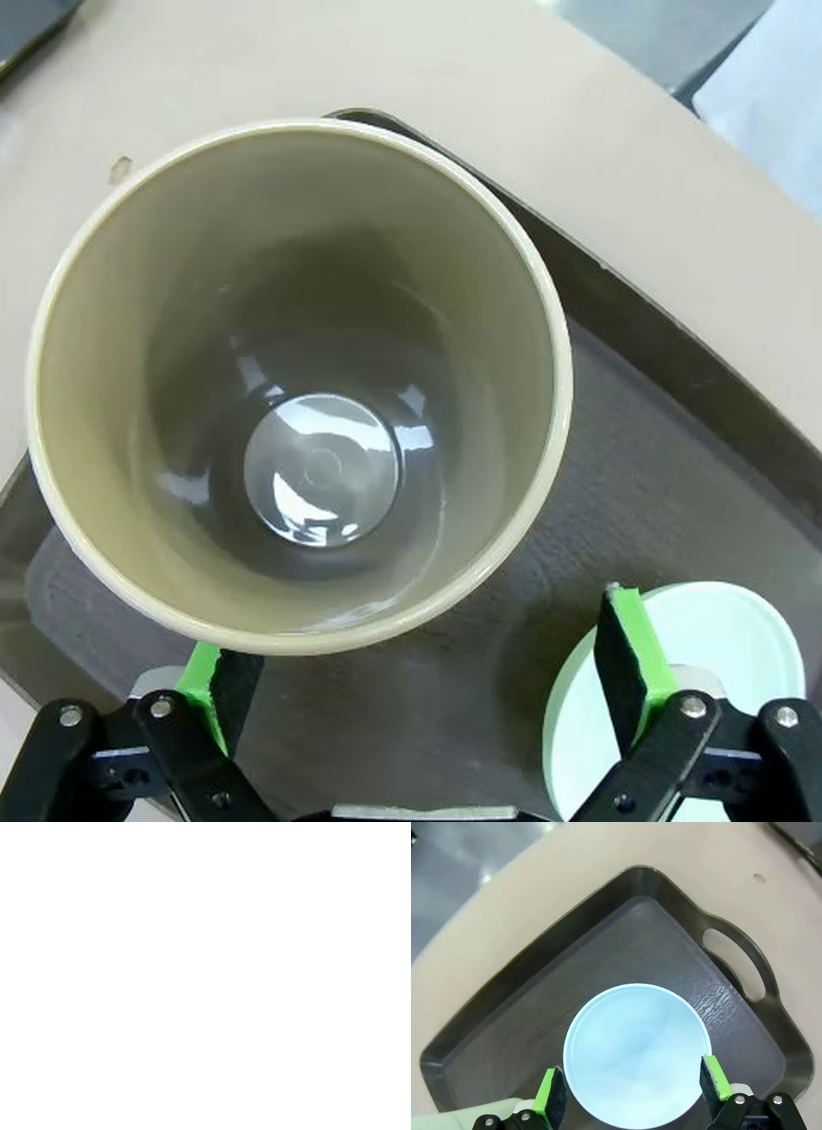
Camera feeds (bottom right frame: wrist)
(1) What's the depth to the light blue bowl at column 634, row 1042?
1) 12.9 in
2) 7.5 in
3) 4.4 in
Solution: 2
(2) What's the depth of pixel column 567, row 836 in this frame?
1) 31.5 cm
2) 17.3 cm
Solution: 1
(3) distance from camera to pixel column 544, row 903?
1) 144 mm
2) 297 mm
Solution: 2
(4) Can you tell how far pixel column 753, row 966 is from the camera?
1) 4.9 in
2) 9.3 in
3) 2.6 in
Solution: 2
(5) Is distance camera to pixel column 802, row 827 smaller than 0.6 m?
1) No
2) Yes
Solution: 2
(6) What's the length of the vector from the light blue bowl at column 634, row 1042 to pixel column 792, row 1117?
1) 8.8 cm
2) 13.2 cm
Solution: 2
